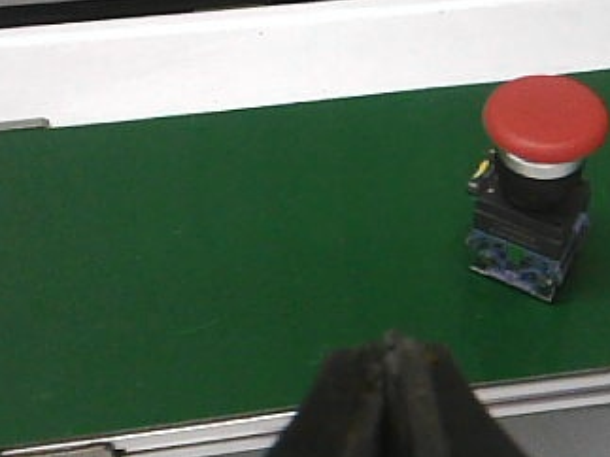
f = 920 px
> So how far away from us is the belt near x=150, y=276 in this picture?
In this image, the depth of the belt near x=150, y=276 is roughly 34.6 centimeters.
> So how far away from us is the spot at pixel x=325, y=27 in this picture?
In this image, the depth of the spot at pixel x=325, y=27 is roughly 54.0 centimeters.
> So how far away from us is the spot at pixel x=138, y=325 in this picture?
In this image, the depth of the spot at pixel x=138, y=325 is roughly 33.2 centimeters.
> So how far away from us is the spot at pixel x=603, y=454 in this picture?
In this image, the depth of the spot at pixel x=603, y=454 is roughly 35.5 centimeters.
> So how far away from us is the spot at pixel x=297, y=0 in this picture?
In this image, the depth of the spot at pixel x=297, y=0 is roughly 56.5 centimeters.
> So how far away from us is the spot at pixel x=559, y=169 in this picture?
In this image, the depth of the spot at pixel x=559, y=169 is roughly 28.5 centimeters.
